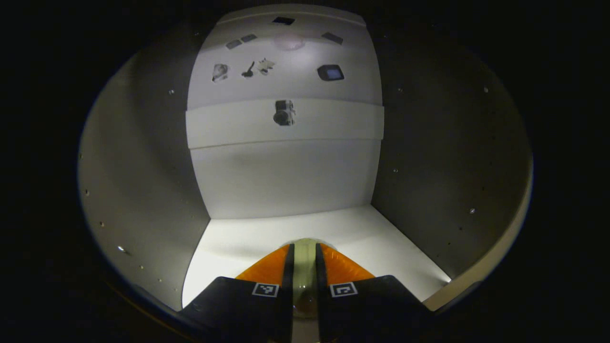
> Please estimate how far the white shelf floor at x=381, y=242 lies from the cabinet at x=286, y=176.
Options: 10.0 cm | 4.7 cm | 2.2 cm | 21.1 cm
21.1 cm
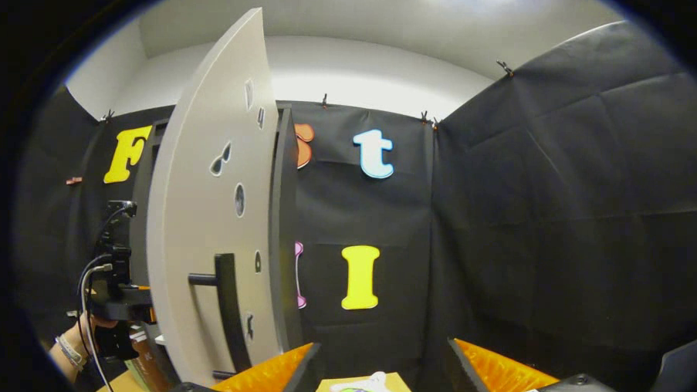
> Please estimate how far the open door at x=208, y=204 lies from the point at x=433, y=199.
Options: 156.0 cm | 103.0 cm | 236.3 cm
103.0 cm
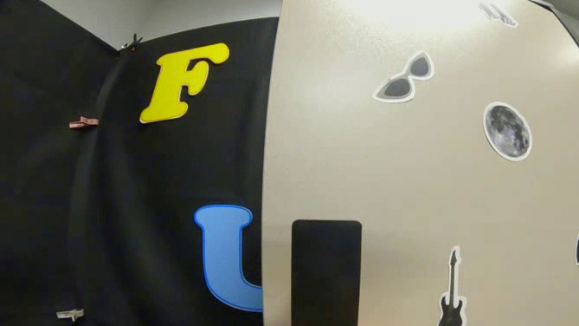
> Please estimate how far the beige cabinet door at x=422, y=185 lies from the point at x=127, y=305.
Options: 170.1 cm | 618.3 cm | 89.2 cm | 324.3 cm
89.2 cm
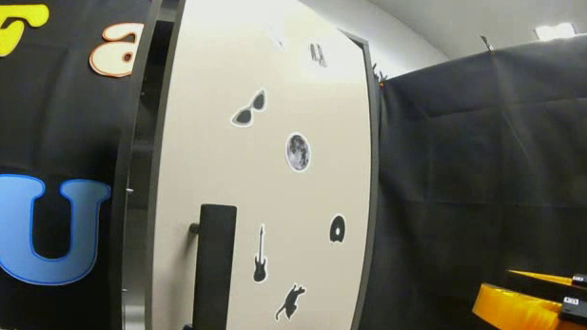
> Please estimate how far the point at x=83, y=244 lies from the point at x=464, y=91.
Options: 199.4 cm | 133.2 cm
133.2 cm
